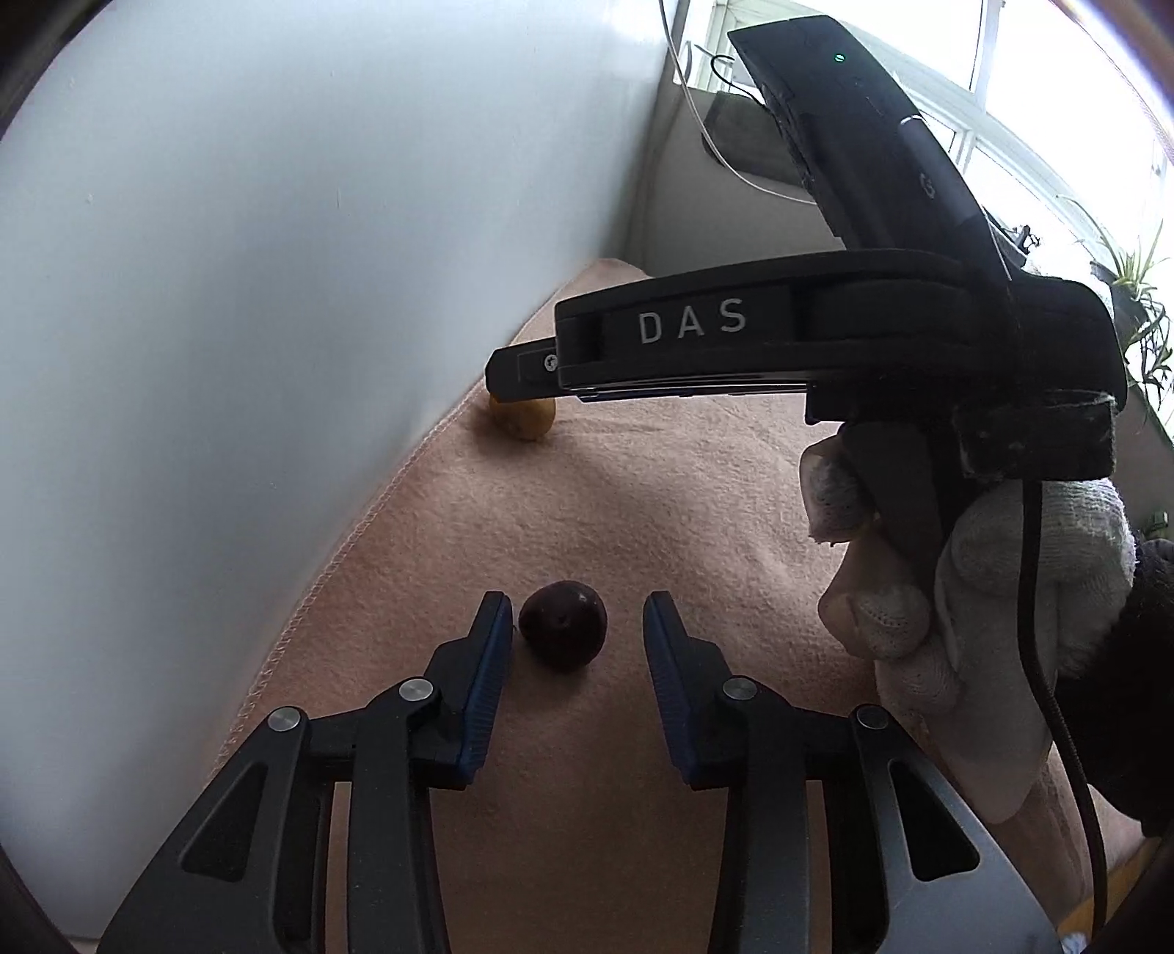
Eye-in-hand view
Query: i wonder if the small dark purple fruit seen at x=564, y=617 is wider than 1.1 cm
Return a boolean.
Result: True
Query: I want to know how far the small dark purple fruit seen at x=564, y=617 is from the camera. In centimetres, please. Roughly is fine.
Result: Roughly 12 cm.
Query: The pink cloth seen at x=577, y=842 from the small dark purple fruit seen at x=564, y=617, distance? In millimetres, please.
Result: Roughly 63 mm.
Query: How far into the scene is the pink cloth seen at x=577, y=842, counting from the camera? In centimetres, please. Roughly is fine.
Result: Roughly 9 cm.
